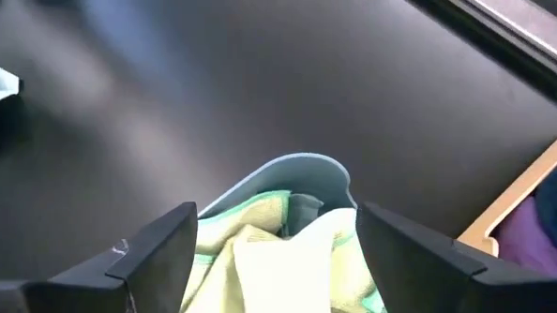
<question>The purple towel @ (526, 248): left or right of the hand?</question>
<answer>right</answer>
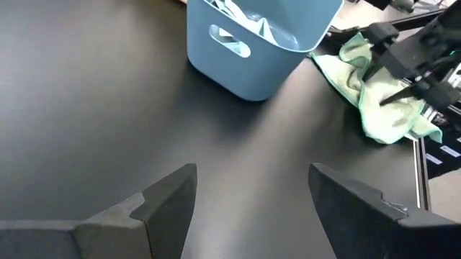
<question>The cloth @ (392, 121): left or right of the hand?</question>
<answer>right</answer>
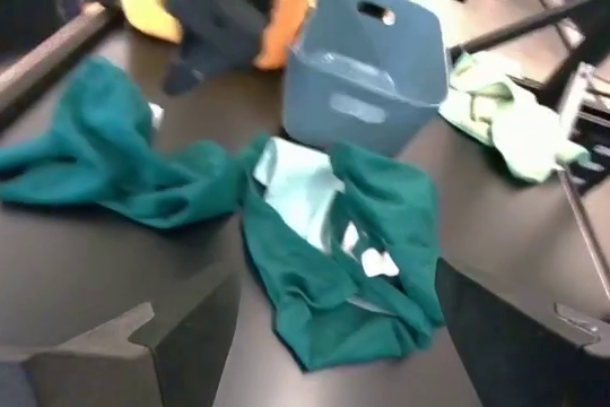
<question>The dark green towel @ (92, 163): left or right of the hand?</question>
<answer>left</answer>
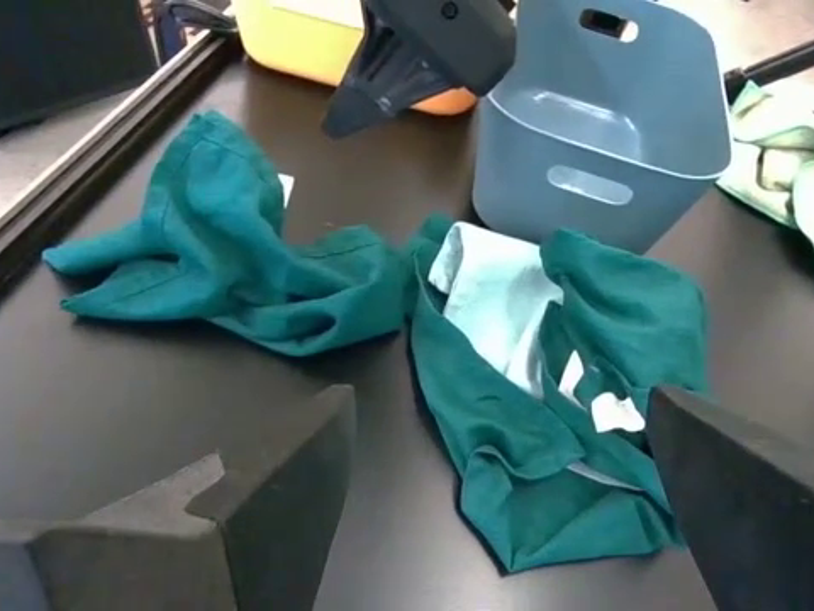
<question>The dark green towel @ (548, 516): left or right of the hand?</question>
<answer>right</answer>
